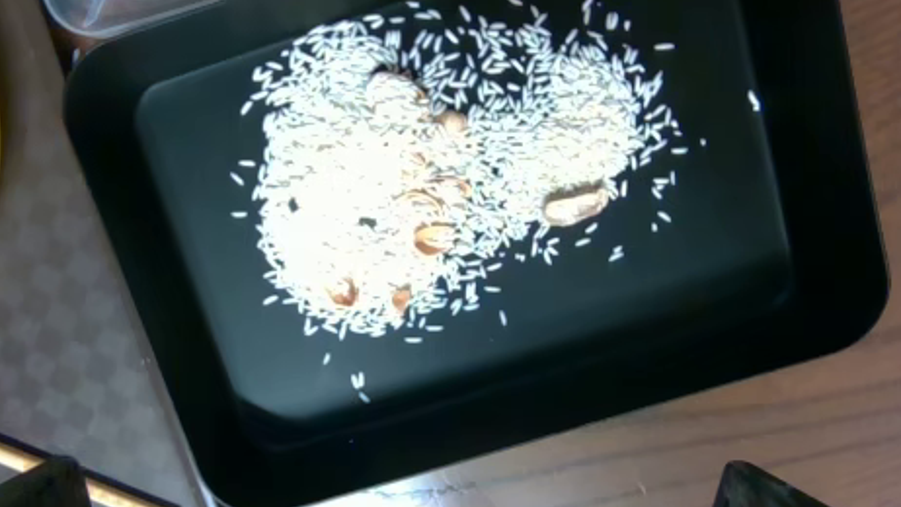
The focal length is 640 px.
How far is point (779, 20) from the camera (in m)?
0.24
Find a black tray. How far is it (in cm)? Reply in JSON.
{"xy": [745, 289], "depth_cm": 27.2}
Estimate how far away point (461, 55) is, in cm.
25.5
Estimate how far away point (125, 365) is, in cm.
27.8
